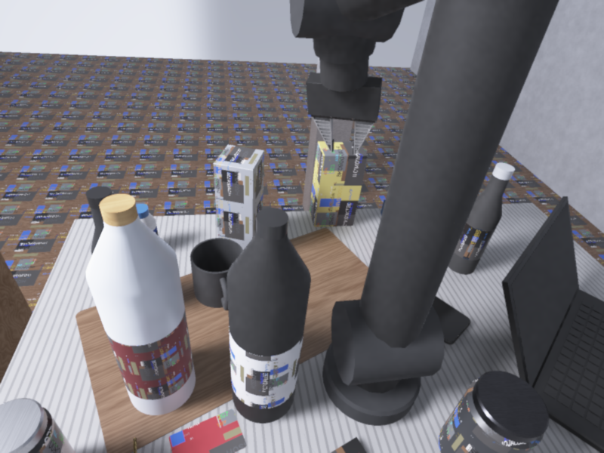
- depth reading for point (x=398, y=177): 0.359 m.
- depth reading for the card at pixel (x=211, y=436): 0.495 m.
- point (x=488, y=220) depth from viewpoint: 0.695 m.
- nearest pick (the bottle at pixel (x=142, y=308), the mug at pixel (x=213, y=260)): The bottle.
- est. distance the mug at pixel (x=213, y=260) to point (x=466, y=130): 0.513 m.
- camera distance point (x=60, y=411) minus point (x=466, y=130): 0.206 m.
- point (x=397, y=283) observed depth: 0.404 m.
